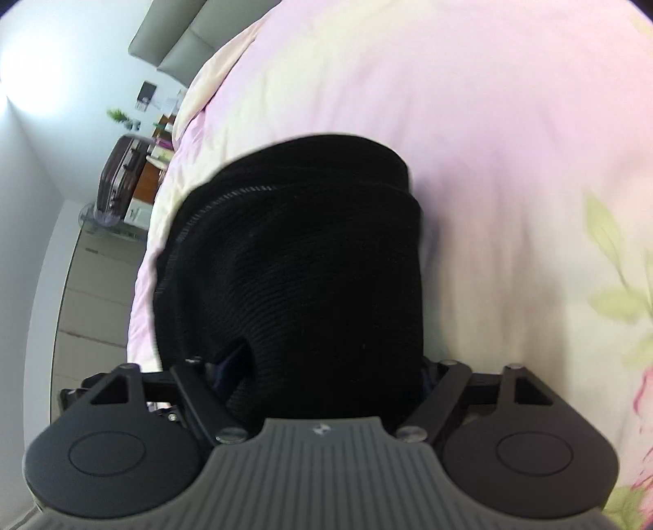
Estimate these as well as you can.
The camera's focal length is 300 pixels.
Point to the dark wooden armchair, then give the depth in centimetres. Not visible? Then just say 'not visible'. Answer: not visible
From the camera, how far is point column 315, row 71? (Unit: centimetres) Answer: Roughly 37.5 cm
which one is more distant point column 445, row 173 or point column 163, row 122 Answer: Point column 163, row 122
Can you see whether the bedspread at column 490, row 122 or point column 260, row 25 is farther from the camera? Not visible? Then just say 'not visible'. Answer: Point column 260, row 25
